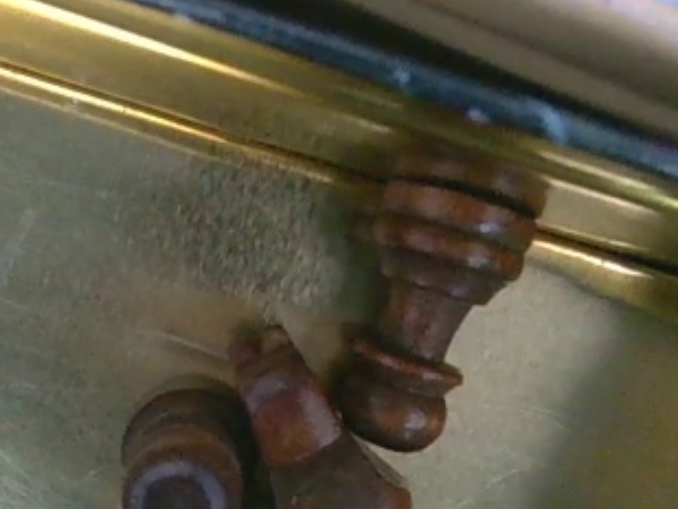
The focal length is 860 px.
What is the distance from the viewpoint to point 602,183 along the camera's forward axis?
66mm

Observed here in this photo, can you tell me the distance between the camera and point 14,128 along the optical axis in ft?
0.319

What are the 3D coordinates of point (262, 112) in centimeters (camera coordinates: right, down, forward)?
(-0.8, -1.5, 9.2)

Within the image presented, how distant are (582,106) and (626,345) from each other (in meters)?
0.056

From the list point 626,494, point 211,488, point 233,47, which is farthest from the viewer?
point 626,494

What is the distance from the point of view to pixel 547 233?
0.104 m

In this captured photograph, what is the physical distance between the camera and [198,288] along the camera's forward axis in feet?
0.331

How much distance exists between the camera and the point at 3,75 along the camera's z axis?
9.7cm

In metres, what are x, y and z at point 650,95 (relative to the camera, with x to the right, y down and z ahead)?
(0.018, -0.009, 0.056)

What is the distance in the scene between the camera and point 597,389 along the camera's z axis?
0.346 ft

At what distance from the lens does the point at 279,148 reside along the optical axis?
0.329 ft

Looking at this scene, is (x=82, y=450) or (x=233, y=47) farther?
(x=82, y=450)

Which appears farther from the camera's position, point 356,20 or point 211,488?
point 211,488

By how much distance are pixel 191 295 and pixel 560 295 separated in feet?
0.141

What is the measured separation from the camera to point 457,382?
0.092 meters

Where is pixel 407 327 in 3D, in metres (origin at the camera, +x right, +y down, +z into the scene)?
(0.007, 0.008, 0.093)

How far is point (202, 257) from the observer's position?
101mm

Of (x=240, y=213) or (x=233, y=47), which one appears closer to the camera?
(x=233, y=47)

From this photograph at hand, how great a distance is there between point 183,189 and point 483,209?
3.4 cm

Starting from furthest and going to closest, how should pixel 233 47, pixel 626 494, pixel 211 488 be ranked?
pixel 626 494 > pixel 211 488 > pixel 233 47

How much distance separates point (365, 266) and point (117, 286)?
29mm

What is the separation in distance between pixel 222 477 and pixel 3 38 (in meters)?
0.051
